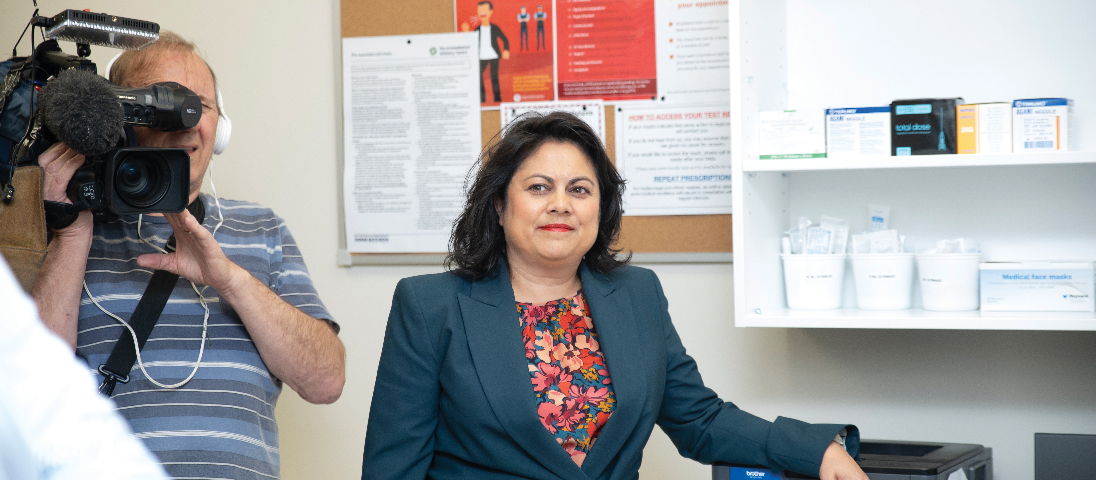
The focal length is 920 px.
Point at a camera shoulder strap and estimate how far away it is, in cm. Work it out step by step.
Pixel: (143, 318)
Endpoints: (105, 395), (200, 197)
Apparent size = sqrt((200 - 105)^2 + (395 - 197)^2) = 220 px
Physical size ≈ 28.5 cm
Depth = focal length * physical size / apparent size = 920 * 28.5 / 220 = 119.2 cm
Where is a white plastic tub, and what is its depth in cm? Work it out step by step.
Pixel: (883, 281)
Endpoints: (848, 257), (912, 295)
Apparent size = sqrt((912 - 848)^2 + (295 - 257)^2) = 74 px
Physical size ≈ 12.5 cm
Depth = focal length * physical size / apparent size = 920 * 12.5 / 74 = 155.4 cm
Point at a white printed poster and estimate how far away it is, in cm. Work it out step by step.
Pixel: (408, 139)
Endpoints: (395, 251), (419, 36)
Apparent size = sqrt((419 - 395)^2 + (251 - 36)^2) = 216 px
Physical size ≈ 44.9 cm
Depth = focal length * physical size / apparent size = 920 * 44.9 / 216 = 191.2 cm
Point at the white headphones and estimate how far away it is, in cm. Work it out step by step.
Pixel: (220, 117)
Endpoints: (111, 59), (231, 134)
Apparent size = sqrt((231 - 111)^2 + (134 - 59)^2) = 142 px
Physical size ≈ 20.6 cm
Depth = focal length * physical size / apparent size = 920 * 20.6 / 142 = 133.5 cm
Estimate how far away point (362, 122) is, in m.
1.937
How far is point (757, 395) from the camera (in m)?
1.790
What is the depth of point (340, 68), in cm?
194.4
